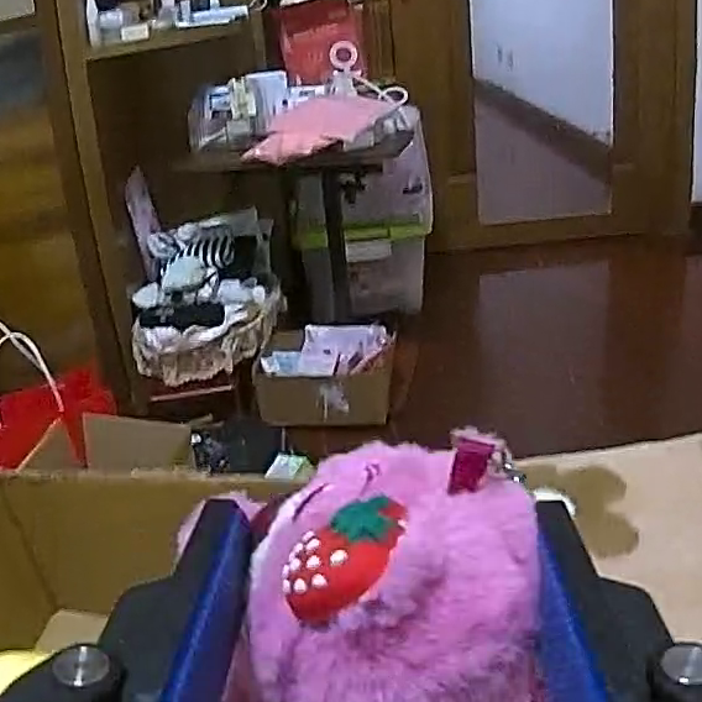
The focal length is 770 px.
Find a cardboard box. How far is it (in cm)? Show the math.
Pixel: (288, 399)
Edge pixels: (255, 385), (392, 381)
Apparent size = sqrt((392 - 255)^2 + (385 - 381)^2) = 137 px
Real size ≈ 24.0 cm
Distance from the camera = focal length * real size / apparent size = 770 * 24.0 / 137 = 134.9 cm
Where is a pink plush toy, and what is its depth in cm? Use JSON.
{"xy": [384, 701], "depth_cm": 8.8}
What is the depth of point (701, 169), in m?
2.10
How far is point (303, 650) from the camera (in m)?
0.09
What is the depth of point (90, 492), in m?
0.36
